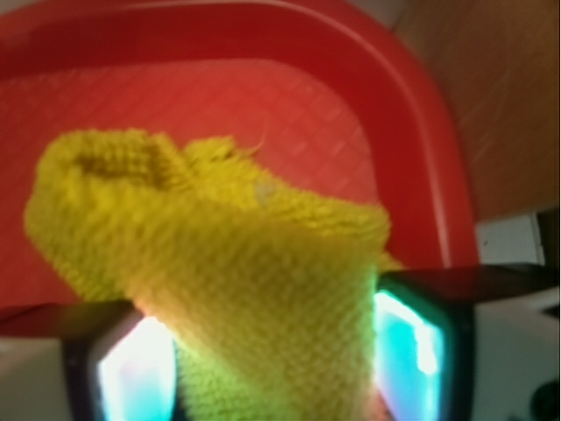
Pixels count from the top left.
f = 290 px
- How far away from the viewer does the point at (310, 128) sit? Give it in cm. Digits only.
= 10.4
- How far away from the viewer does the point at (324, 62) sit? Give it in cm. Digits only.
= 10.4
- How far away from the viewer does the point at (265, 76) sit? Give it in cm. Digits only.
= 10.8
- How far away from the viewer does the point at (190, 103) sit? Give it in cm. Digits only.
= 10.4
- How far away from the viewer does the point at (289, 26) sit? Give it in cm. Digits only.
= 10.0
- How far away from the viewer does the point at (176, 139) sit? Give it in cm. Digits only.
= 10.1
